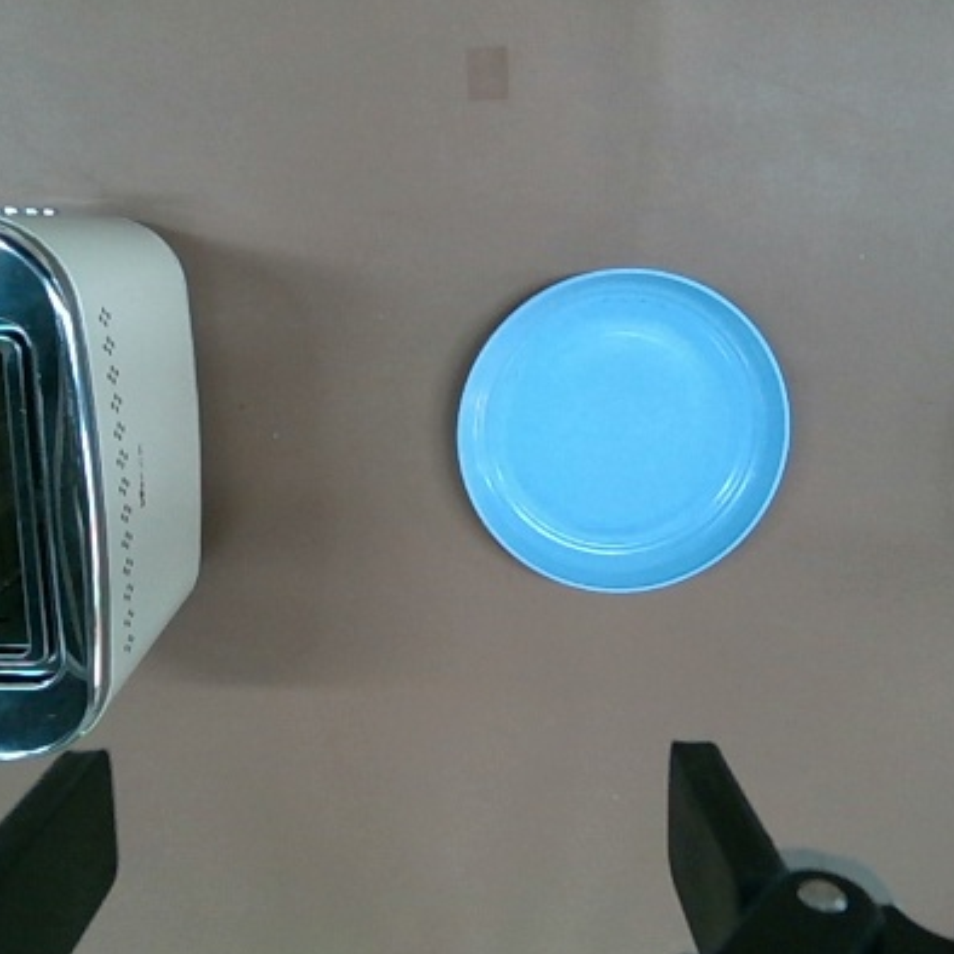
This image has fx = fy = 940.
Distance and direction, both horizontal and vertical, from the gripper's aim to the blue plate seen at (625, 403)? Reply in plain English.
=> Adjust 112 millimeters to the right and 32 millimeters up.
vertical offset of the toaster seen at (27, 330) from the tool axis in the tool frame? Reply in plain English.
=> Go 76 millimeters up.
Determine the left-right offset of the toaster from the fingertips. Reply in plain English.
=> Looks like 168 millimeters to the left.
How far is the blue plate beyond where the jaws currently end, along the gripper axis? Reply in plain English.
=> Around 413 millimeters to go.
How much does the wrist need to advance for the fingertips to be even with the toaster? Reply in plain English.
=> 230 millimeters or so.
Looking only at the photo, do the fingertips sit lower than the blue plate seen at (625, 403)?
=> Yes.
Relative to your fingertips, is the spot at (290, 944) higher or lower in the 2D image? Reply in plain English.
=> In the 2D image, the spot at (290, 944) appears lower than the fingertips.
